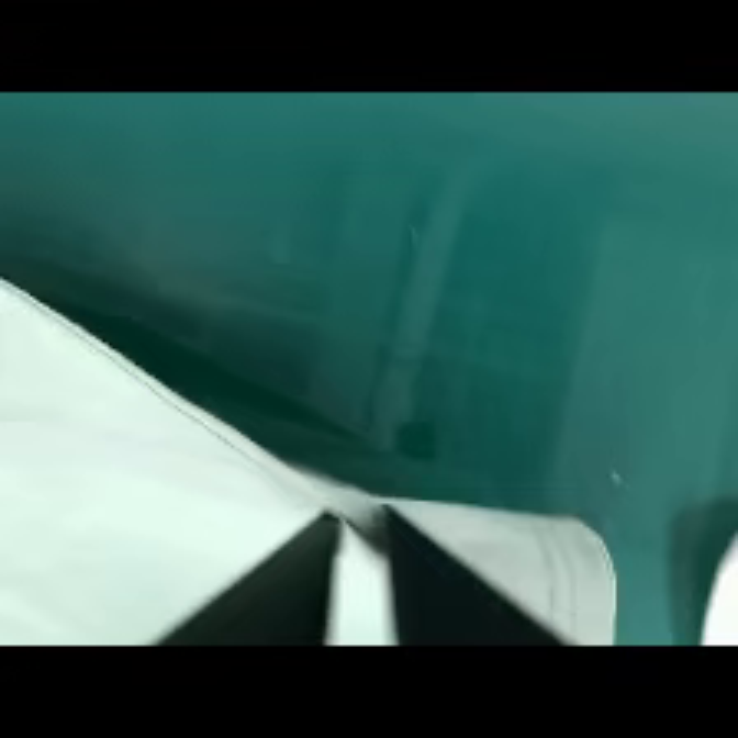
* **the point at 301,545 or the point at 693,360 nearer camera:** The point at 301,545.
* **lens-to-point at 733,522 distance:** 39.6 cm.
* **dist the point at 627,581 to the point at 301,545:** 30.8 cm.
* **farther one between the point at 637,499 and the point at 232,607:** The point at 637,499.
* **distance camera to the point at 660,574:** 39.5 cm.
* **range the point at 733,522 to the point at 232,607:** 36.3 cm.
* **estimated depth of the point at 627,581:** 39.5 cm.
